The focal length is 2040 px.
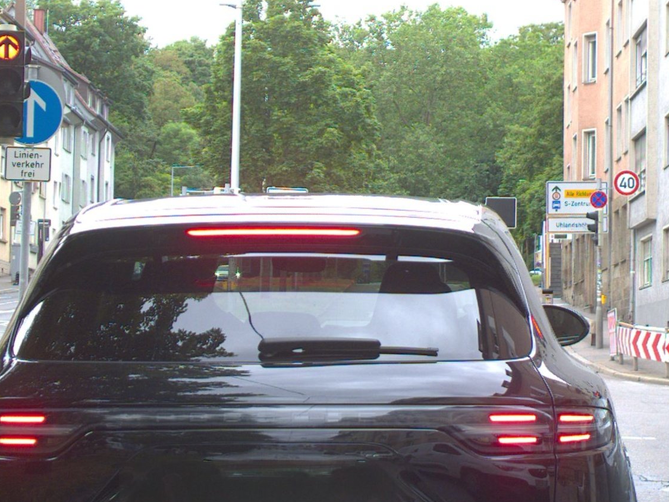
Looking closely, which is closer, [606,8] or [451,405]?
[451,405]

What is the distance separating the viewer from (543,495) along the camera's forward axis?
4.94 m

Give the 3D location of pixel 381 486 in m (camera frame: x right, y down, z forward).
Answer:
(0.11, 0.56, 4.86)

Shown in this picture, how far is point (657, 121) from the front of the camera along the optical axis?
52.0 metres

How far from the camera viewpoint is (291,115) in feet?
199

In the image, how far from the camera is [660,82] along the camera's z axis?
52684mm

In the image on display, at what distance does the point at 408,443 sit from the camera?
485 cm

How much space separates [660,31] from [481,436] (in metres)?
48.8

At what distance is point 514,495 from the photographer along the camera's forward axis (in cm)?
486

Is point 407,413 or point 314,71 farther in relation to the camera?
point 314,71

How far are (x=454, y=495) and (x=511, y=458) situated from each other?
208mm

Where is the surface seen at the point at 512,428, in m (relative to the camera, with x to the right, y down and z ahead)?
(0.43, 0.42, 4.89)

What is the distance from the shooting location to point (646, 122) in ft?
188

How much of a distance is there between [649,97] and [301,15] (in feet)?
40.8

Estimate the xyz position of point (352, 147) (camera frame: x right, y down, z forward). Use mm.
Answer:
(582, -3187, 63498)

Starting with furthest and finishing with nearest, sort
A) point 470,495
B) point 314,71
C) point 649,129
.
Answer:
point 314,71 → point 649,129 → point 470,495

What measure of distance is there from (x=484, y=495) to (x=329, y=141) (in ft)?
185

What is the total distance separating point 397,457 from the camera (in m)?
4.89

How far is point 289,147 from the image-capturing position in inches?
2441

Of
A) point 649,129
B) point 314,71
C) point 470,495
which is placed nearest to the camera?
point 470,495

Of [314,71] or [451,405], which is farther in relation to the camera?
[314,71]

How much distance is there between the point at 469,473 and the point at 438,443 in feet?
0.39

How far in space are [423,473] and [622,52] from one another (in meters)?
58.8
